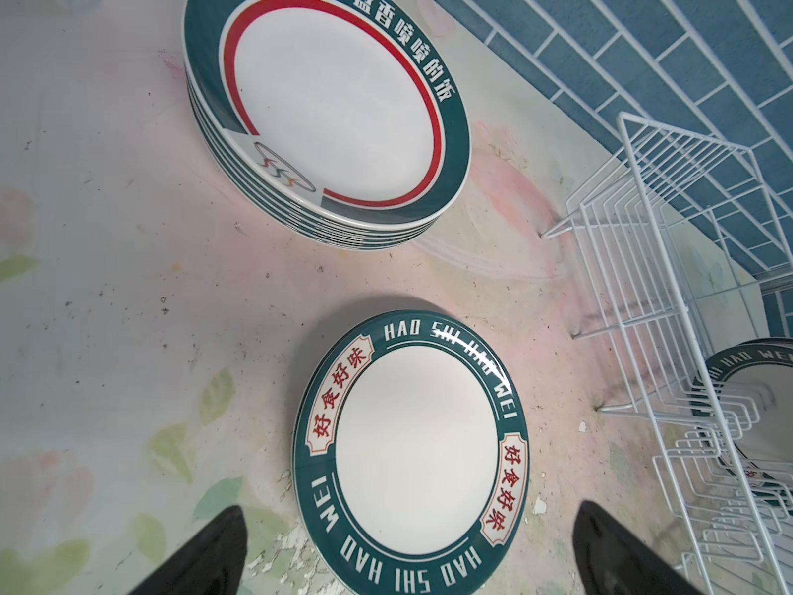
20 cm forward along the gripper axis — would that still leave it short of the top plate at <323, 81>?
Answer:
yes
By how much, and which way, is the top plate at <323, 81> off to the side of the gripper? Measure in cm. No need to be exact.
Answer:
left 6
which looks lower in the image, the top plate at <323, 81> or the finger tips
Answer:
the finger tips
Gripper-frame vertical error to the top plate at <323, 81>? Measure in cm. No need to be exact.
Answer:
up 13
